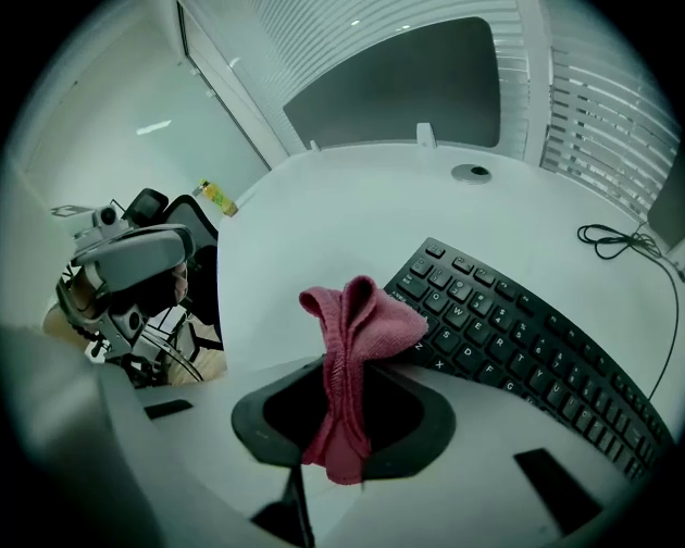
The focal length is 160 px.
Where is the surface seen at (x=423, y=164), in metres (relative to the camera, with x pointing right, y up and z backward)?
(0.158, 0.215, -0.268)

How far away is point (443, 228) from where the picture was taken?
0.176m

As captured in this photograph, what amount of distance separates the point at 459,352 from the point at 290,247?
281 mm

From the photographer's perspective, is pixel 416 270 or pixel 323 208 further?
pixel 323 208

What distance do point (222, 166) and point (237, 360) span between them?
205.4 centimetres

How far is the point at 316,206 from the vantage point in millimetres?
333

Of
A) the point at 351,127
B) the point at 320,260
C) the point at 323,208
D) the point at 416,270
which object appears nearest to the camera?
the point at 416,270

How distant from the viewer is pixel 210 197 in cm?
55.4

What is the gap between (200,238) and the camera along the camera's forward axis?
0.709 metres

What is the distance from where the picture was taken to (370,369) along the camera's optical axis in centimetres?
8.4

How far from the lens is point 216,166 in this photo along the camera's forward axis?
4.330ft

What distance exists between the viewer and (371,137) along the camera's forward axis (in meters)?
0.404

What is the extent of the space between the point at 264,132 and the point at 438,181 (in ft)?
5.011

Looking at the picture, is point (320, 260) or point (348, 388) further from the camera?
point (320, 260)

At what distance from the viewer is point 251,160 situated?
1.461 meters

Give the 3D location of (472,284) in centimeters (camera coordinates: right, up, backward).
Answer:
(10.4, -0.8, -11.1)

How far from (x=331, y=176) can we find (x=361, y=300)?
40.4cm

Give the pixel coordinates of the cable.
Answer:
(620, 240)
